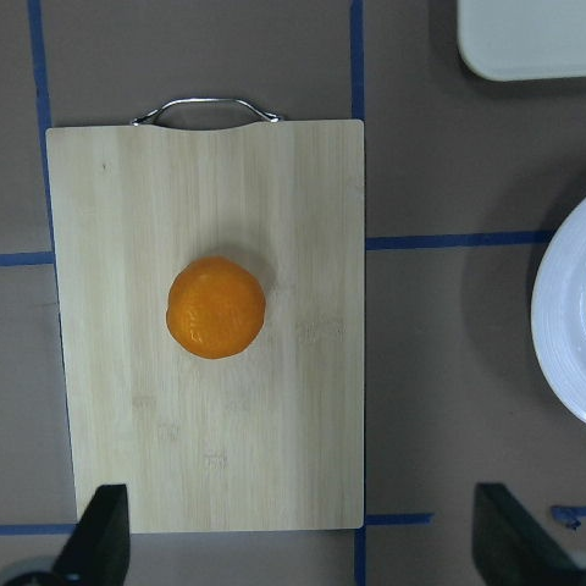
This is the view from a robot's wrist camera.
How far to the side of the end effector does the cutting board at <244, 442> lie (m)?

left 0.021

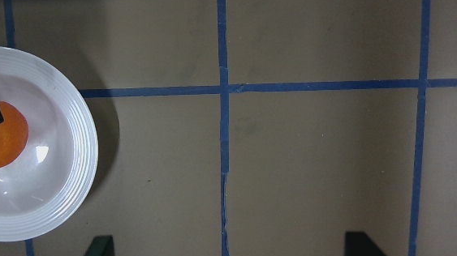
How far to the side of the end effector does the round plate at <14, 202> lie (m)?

left 0.231

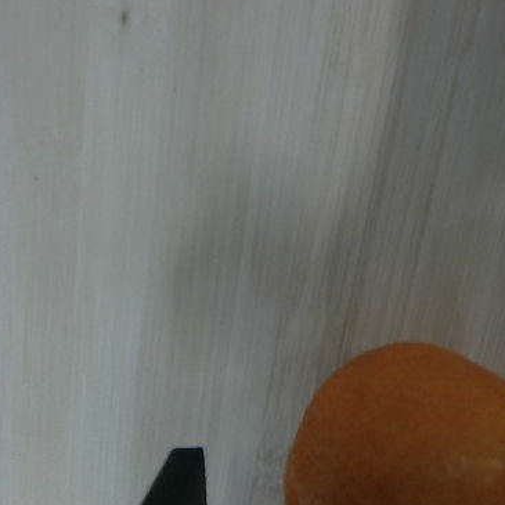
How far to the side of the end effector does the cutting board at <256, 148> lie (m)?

left 0.036

